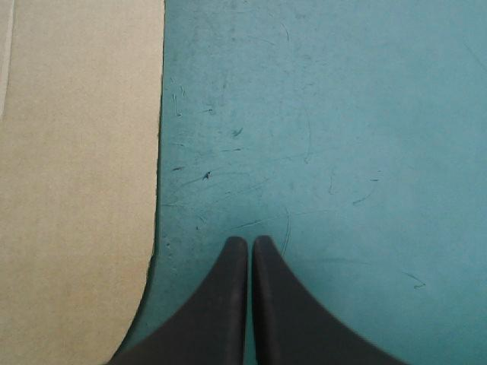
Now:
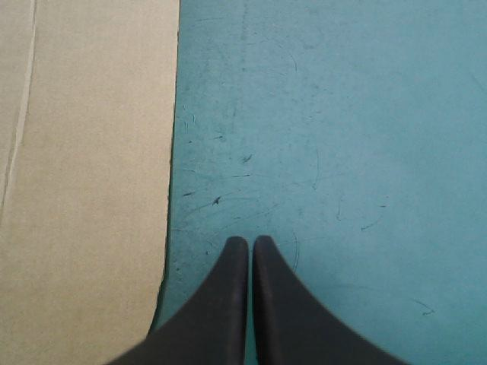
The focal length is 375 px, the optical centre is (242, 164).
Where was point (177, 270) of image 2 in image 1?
[167, 245]
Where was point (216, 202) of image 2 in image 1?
[206, 177]
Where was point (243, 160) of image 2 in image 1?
[234, 133]
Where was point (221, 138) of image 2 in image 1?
[210, 111]
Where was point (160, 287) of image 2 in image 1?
[149, 262]
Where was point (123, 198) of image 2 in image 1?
[110, 173]
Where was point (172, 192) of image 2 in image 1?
[161, 166]
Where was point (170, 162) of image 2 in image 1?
[158, 136]
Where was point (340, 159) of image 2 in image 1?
[333, 132]
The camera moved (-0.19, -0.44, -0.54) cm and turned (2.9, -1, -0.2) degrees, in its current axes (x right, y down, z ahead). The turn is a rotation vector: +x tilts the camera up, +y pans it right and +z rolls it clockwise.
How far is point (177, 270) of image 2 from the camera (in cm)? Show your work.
Match in image 1: (167, 245)
Lens distortion: small
Corrected for the turn = (167, 245) rotated by (-2.9, 1, 0.2) degrees = (173, 265)
Disparity in y = 265 - 270 = -5 px, too small to triangulate
Depth by eye ≈ 22.4 cm
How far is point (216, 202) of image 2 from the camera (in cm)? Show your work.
Match in image 1: (206, 177)
Lens distortion: small
Corrected for the turn = (206, 177) rotated by (-2.9, 1, 0.2) degrees = (212, 196)
Disparity in y = 196 - 202 = -6 px, too small to triangulate
Depth by eye ≈ 23.4 cm
